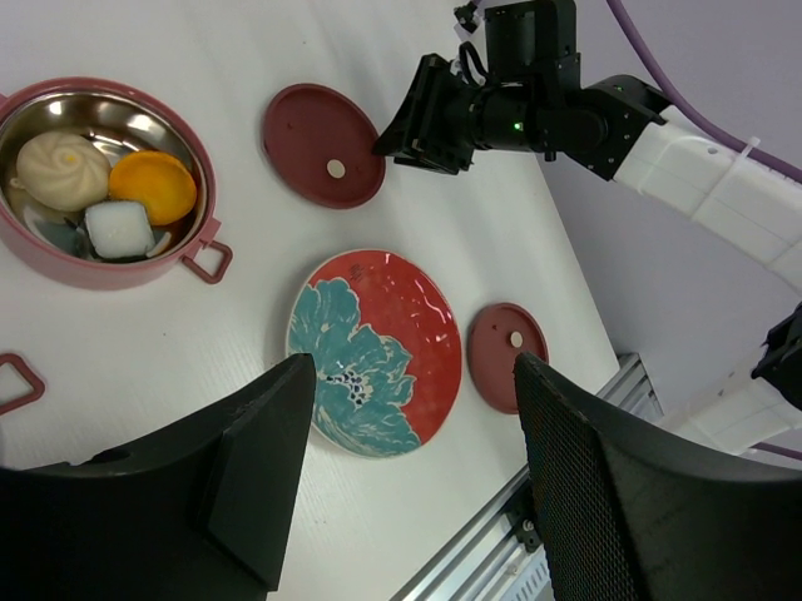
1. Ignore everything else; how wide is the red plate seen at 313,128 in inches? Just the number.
5.6
